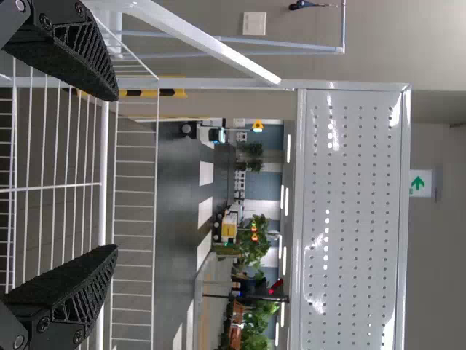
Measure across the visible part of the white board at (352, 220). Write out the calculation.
Physical span ≈ 19.2 cm
Endpoints: (294, 218), (407, 222)
Span in the image = √((407 - 294)² + (222 - 218)²) = 113 px
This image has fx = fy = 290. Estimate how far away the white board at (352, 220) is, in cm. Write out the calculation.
Depth = focal length × physical span / span in the image = 290 × 19.2 / 113 = 49.3 cm
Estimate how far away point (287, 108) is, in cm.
188.8
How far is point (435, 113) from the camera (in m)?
1.858
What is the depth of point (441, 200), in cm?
223.6
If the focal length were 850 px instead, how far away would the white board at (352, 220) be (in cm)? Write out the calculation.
Depth = focal length × physical span / span in the image = 850 × 19.2 / 113 = 144.4 cm
